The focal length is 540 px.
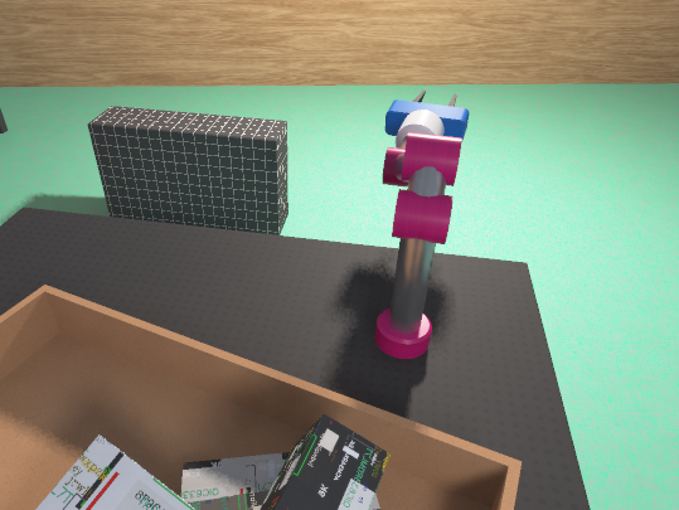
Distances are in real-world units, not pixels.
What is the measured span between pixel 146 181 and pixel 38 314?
4.720 feet

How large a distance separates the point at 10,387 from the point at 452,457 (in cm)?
52.2

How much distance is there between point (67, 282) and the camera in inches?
31.47

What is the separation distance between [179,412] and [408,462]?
0.267 metres

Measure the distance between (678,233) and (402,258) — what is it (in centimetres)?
209.4

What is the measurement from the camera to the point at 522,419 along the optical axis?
636 mm

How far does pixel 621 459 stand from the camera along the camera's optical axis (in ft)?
4.463

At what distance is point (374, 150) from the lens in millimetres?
2803

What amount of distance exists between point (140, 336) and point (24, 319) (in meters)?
0.153

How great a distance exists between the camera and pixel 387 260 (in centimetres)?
88.8

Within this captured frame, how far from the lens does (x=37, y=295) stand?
0.660 m

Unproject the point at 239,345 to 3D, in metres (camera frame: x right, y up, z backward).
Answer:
(-0.134, -0.122, -0.711)

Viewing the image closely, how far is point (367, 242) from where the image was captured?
2102mm

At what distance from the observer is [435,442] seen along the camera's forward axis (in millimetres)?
523

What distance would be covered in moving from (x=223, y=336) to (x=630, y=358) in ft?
4.635

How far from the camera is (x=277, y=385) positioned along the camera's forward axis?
0.576m

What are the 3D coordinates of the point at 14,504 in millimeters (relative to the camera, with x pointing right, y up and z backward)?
(-323, -247, -513)

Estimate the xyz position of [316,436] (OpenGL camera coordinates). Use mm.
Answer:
(-17, -138, -404)
